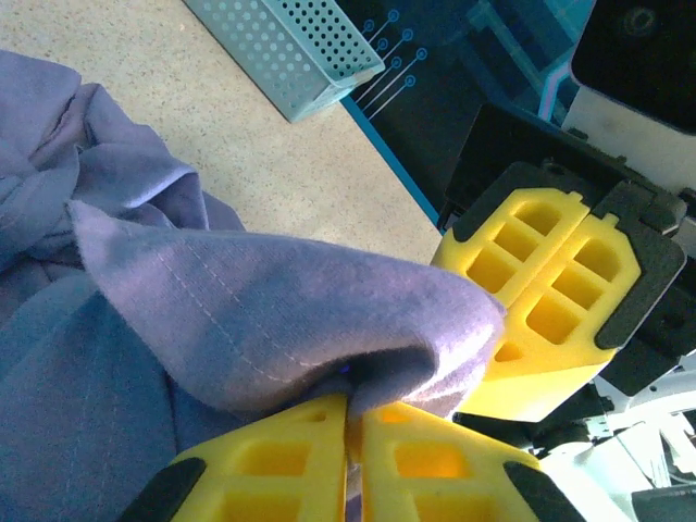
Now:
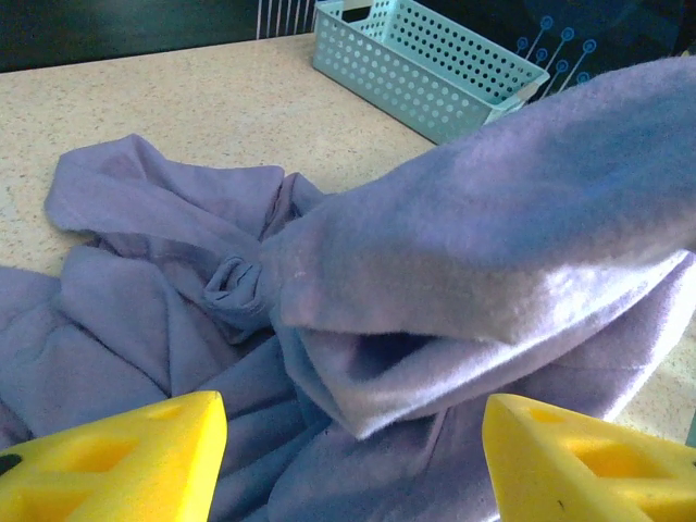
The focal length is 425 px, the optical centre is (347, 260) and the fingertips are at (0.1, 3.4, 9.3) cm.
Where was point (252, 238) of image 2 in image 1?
[20, 157]
